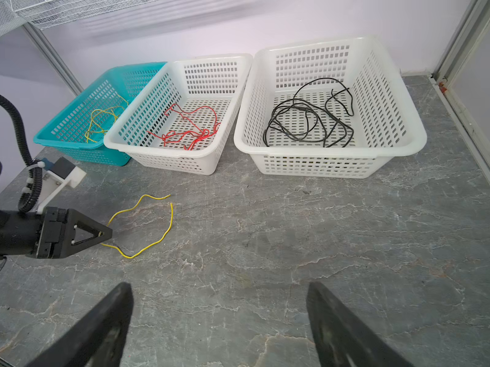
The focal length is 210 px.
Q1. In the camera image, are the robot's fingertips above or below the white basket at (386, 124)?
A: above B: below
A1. B

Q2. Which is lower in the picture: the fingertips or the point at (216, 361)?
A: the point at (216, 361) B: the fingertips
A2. A

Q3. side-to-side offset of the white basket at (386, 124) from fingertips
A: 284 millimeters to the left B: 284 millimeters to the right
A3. B

